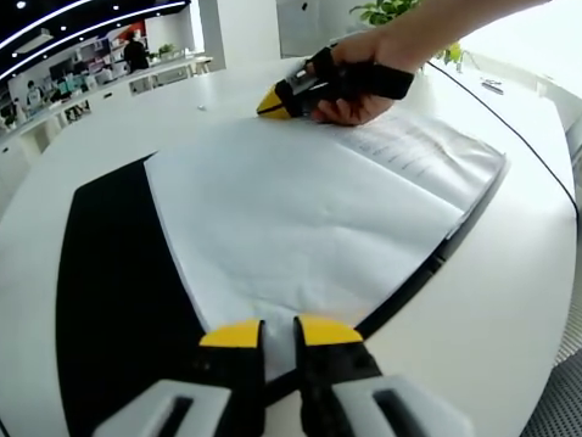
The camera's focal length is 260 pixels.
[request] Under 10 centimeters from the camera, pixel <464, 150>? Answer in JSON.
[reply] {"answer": false}
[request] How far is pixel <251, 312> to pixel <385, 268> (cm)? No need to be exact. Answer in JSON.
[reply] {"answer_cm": 8}
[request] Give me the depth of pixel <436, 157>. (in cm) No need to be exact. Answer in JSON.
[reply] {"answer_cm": 22}
